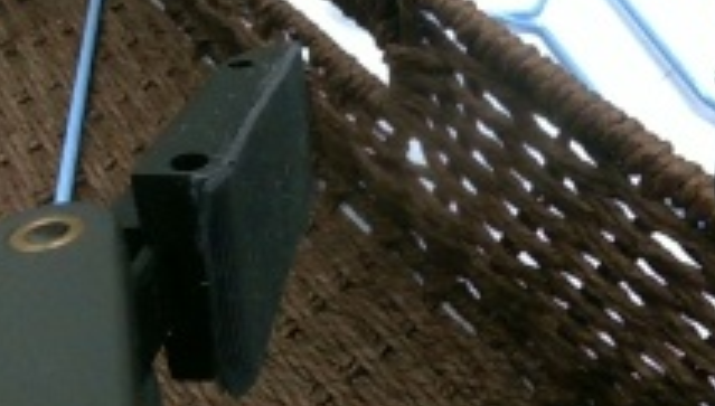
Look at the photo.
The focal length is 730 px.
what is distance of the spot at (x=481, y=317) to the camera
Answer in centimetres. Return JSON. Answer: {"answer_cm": 24.3}
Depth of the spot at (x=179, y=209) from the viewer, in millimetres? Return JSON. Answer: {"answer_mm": 80}
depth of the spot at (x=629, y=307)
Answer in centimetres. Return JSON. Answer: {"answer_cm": 17.2}
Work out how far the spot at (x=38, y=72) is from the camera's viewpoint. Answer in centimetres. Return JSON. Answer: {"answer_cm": 31.9}
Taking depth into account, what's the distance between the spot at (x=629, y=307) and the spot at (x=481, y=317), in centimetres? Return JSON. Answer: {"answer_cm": 7.7}
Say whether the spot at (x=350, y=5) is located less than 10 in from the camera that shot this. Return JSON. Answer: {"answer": true}
